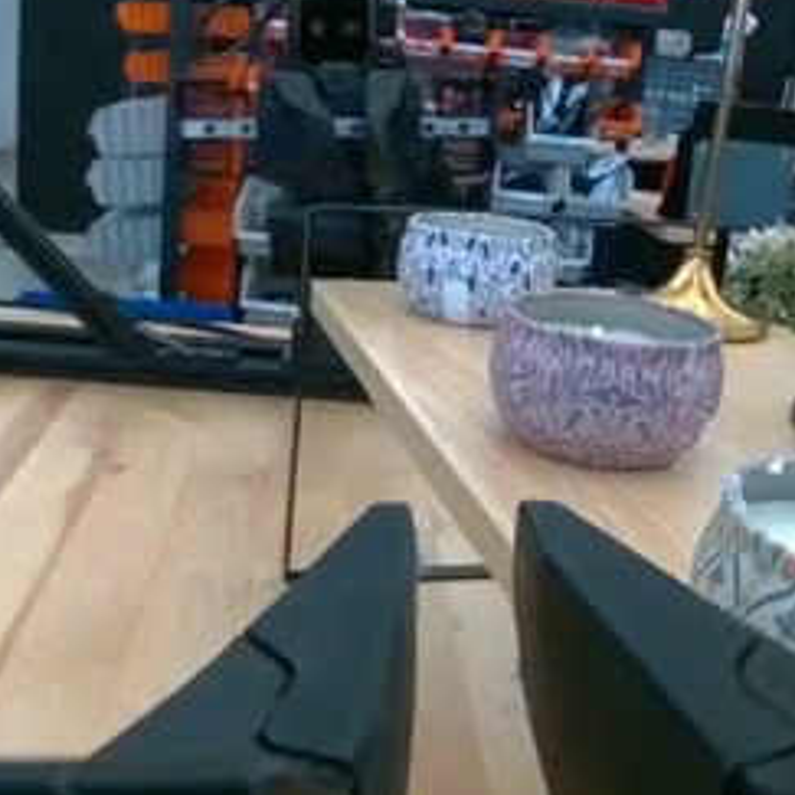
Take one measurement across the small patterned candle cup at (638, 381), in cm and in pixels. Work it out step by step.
Actual span ≈ 6.0 cm
Edges: (492, 381), (721, 381)
Apparent span = 721 - 492 = 229 px
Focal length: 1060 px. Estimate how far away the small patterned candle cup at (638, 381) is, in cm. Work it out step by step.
Depth = focal length · actual span / apparent span = 1060 · 6.0 / 229 = 27.8 cm
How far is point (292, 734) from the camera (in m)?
0.06
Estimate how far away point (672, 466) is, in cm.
28.8
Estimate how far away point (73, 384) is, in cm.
75.4
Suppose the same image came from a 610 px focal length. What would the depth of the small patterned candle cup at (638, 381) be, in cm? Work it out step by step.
Depth = focal length · actual span / apparent span = 610 · 6.0 / 229 = 16.0 cm
